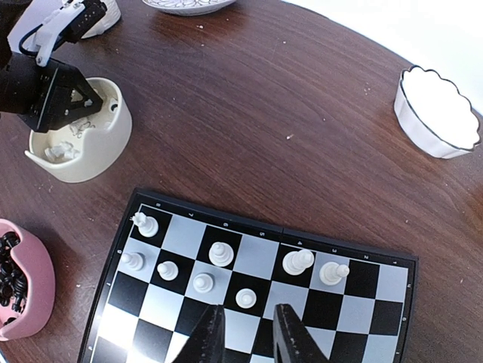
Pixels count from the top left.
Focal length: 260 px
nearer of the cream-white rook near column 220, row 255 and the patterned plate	The cream-white rook.
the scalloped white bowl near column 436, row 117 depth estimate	11.4 inches.
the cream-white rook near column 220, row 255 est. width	0.8 inches.
